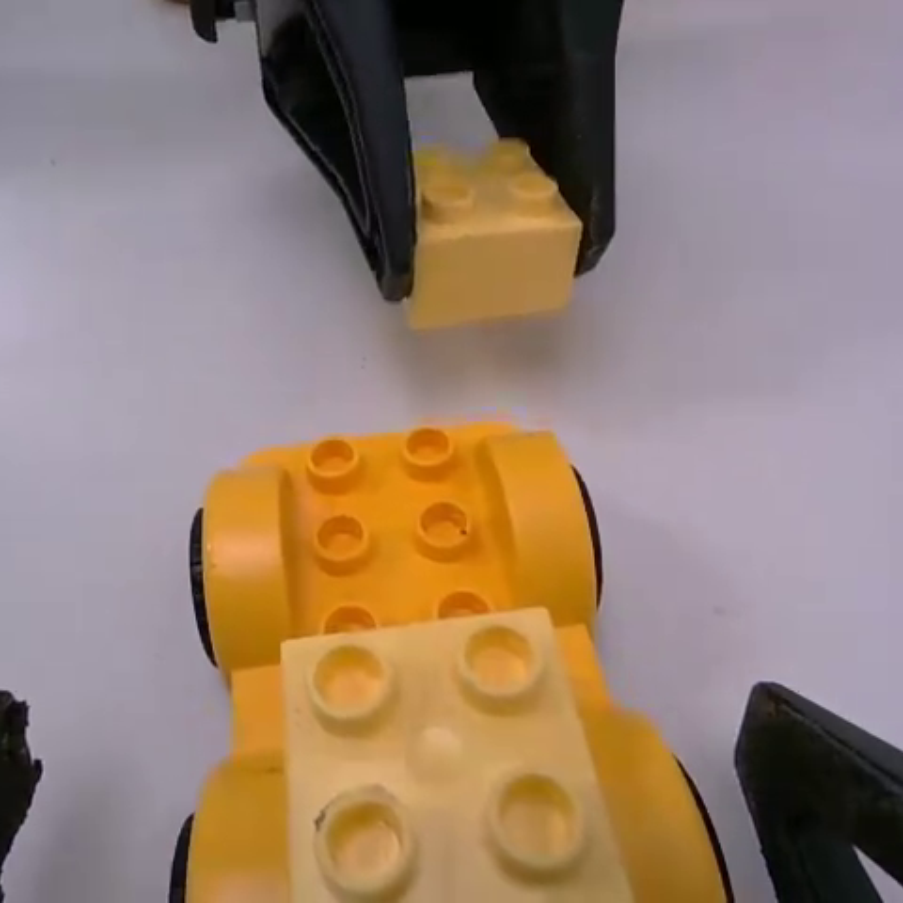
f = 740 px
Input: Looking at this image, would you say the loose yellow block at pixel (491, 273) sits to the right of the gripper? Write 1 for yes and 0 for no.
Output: 1
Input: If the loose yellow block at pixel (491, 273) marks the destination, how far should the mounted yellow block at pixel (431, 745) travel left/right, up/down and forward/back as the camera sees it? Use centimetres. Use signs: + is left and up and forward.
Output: (-1.6, 6.4, 6.1)
